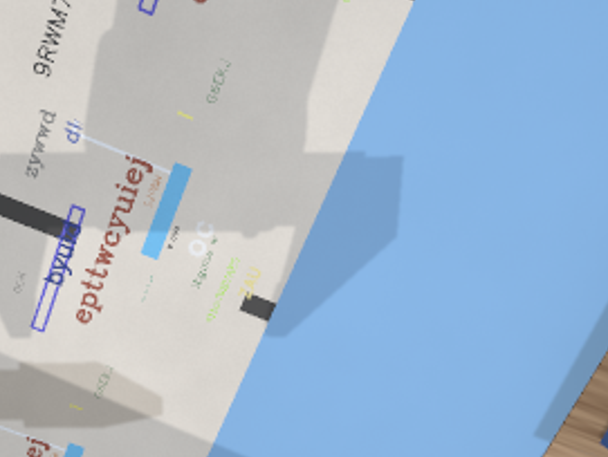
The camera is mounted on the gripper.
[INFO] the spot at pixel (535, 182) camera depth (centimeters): 16.9
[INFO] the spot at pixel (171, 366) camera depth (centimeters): 15.8
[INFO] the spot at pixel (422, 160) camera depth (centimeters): 16.3
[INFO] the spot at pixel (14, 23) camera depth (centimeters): 14.2
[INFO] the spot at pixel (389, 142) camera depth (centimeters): 16.1
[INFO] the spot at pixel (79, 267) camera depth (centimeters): 15.1
